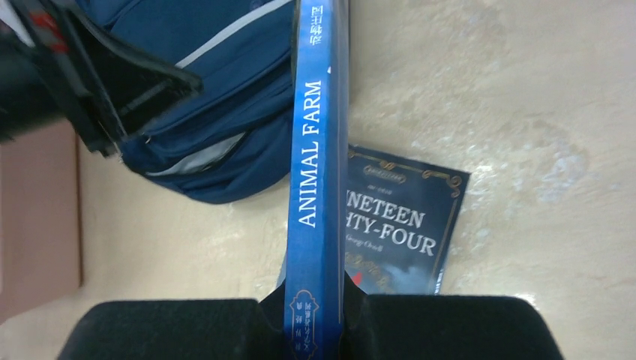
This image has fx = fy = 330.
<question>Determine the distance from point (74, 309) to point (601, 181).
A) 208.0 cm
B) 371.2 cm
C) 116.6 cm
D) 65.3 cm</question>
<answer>D</answer>
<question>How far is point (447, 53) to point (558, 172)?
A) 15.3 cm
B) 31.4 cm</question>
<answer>A</answer>
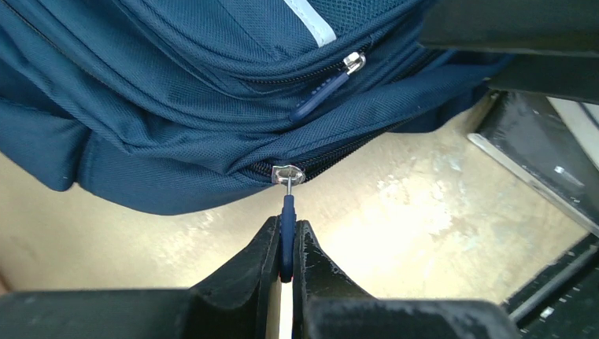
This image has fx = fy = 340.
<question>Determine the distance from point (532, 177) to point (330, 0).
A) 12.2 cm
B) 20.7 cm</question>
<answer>B</answer>
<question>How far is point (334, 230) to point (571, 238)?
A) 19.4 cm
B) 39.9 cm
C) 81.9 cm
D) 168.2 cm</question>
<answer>A</answer>
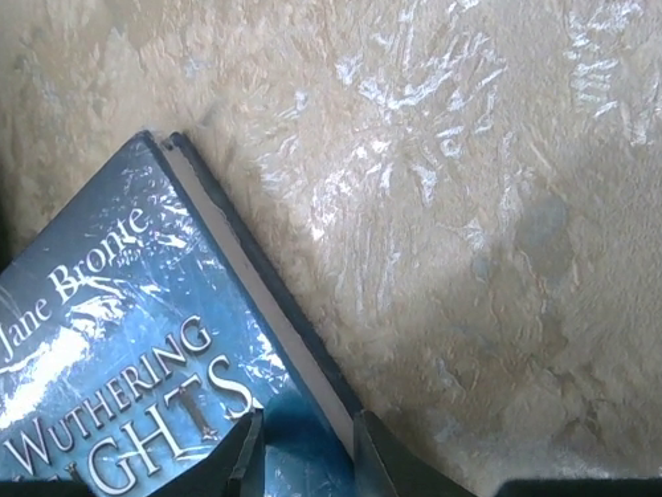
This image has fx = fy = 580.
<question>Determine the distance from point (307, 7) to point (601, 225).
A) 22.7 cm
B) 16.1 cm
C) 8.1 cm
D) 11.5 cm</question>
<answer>C</answer>
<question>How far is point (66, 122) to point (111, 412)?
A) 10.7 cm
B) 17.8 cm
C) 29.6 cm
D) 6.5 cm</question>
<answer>A</answer>
